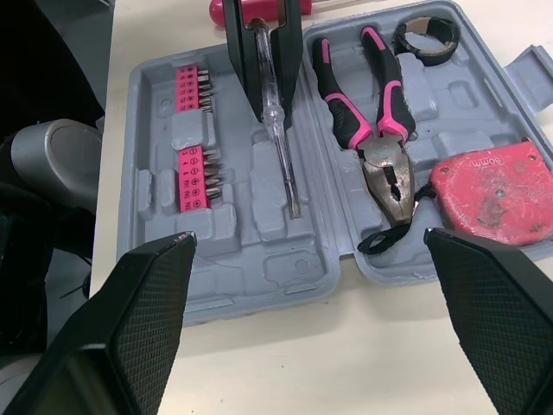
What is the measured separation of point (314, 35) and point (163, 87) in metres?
0.120

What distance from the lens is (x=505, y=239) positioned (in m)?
0.164

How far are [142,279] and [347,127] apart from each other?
0.170 m

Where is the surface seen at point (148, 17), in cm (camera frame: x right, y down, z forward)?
(-12.1, -18.1, 31.6)

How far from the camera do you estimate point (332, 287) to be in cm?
16.6

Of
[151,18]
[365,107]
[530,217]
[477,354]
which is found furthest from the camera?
[151,18]

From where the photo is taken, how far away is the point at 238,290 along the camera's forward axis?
187mm

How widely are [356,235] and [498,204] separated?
73 mm

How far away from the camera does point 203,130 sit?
0.221 meters

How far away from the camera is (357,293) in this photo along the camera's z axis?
0.590ft

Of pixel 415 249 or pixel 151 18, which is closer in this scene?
pixel 415 249

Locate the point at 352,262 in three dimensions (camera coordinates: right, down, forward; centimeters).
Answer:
(4.1, 2.8, 18.8)

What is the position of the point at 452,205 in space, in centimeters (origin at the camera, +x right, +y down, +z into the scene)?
(9.0, -0.3, 17.6)

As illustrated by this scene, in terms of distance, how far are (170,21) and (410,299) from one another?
304mm

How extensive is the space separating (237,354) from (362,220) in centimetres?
9.6

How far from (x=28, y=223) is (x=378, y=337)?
0.290 metres

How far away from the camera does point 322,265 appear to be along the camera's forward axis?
181 millimetres

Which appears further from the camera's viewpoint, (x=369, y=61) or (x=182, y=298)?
(x=369, y=61)

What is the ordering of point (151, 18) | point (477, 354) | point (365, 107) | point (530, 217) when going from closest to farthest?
1. point (477, 354)
2. point (530, 217)
3. point (365, 107)
4. point (151, 18)

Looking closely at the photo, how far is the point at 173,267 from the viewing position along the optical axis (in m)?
0.083

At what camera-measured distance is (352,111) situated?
21.2cm

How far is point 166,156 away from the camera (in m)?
0.234

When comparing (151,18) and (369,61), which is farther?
(151,18)
